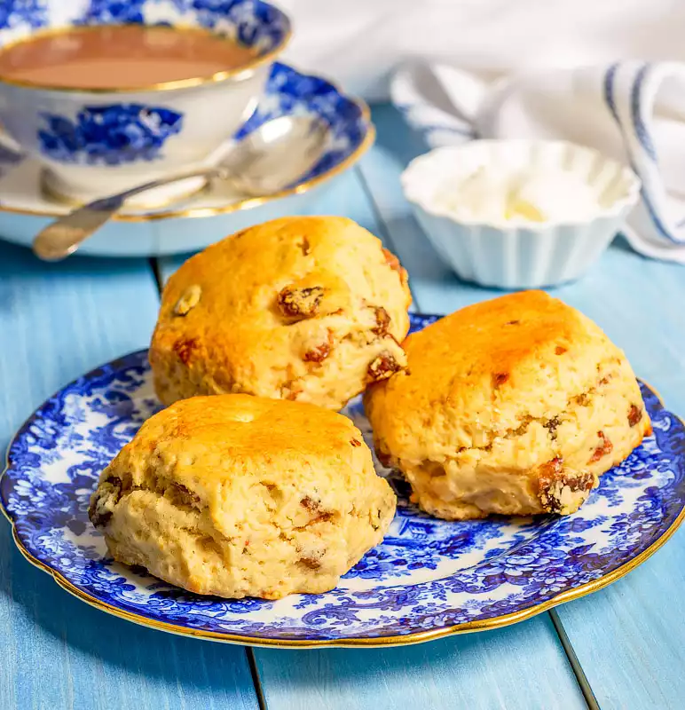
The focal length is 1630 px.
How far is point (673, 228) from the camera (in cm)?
52.1
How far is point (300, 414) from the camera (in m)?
0.37
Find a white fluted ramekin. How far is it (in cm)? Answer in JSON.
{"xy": [518, 240], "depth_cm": 48.2}
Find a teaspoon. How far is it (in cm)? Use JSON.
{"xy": [238, 166], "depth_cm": 53.9}
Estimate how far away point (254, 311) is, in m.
0.39
